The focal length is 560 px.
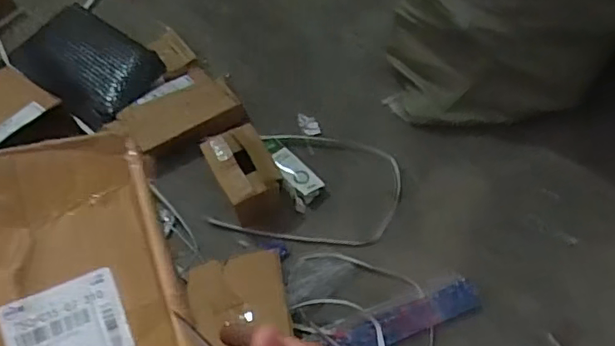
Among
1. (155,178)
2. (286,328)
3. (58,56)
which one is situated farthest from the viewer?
(58,56)

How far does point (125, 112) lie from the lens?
1.050 m

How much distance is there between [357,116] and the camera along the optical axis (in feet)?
3.638

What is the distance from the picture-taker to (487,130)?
1034 mm

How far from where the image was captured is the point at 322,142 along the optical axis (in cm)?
104.2

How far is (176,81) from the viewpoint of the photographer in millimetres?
1144

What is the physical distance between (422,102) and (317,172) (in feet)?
0.797

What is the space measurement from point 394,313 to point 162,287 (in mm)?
544

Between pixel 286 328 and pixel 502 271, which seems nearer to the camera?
pixel 286 328

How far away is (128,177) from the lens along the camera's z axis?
0.422 meters

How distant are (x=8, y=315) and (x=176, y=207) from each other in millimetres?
631

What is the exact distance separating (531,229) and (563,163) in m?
0.140

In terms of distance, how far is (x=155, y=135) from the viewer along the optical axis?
1.003 meters

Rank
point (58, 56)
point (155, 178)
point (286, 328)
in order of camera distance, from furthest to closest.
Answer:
1. point (58, 56)
2. point (155, 178)
3. point (286, 328)

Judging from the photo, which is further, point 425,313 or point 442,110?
point 442,110

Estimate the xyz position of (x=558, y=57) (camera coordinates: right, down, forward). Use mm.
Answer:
(417, -191, 936)

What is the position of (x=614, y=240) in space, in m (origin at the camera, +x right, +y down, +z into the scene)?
(0.495, 0.109, 0.908)

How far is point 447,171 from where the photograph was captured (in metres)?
1.038

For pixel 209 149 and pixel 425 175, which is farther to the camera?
pixel 425 175

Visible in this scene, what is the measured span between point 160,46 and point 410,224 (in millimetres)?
631

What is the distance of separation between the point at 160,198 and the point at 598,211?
0.739m

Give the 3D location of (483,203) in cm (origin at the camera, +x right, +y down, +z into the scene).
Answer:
(31.4, 5.4, 100.5)

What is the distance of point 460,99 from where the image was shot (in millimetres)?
1037
